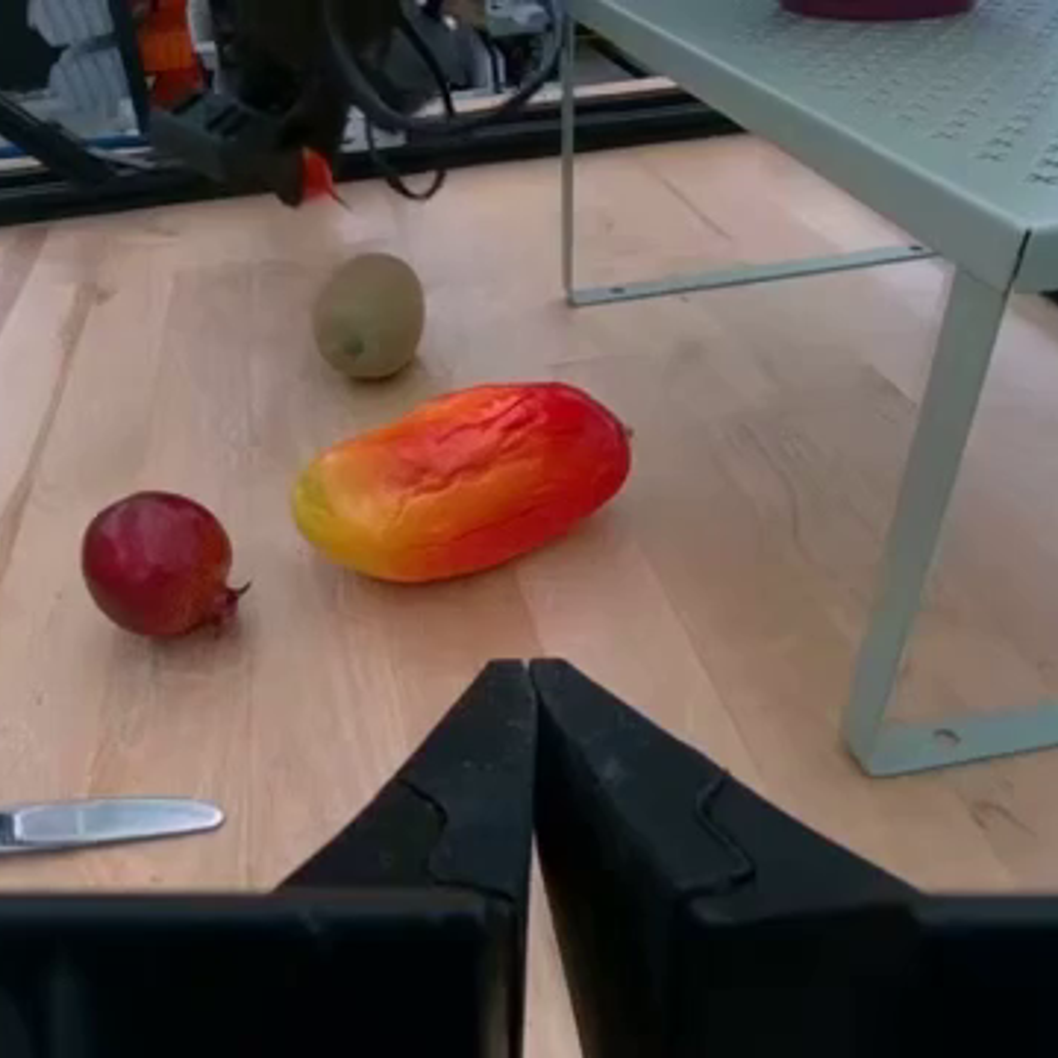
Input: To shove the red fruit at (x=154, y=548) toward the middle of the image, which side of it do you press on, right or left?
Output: Left
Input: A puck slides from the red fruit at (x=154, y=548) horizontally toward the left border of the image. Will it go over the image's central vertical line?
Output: No
